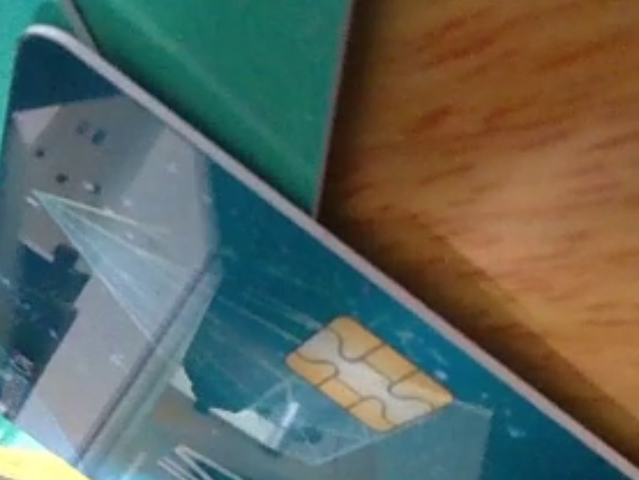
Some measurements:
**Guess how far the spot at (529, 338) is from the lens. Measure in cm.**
Around 4.9 cm.

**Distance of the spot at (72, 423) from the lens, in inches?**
Around 3.6 in.

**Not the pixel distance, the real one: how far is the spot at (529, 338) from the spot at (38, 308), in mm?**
Around 45 mm.

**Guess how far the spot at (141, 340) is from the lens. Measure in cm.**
Around 7.1 cm.

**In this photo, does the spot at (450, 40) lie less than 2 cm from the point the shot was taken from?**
No.

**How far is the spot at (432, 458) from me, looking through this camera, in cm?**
Around 6.0 cm.

